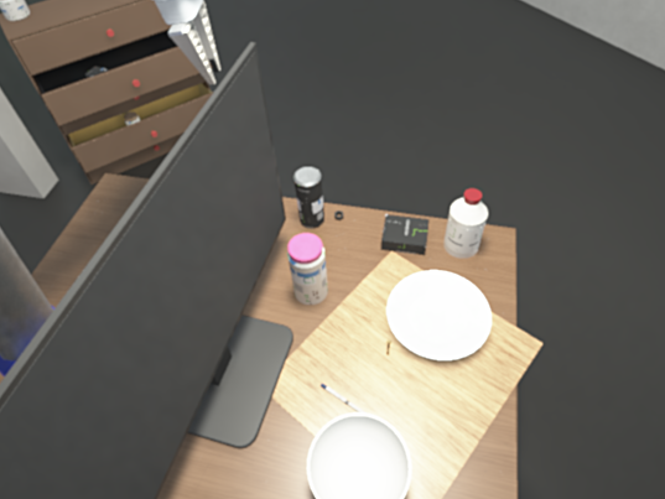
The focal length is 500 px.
The estimated distance from the jar at [307, 269] to the bottle at [466, 225] is 304 mm.
Measured in 3D, the distance from the spot at pixel [227, 305] to the plate at [438, 315] is 379 mm.
Out of the plate at [438, 315] and the monitor at [141, 342], closest to the camera is the monitor.
By my estimate, the bottle at [466, 225] is 919 mm from the camera.
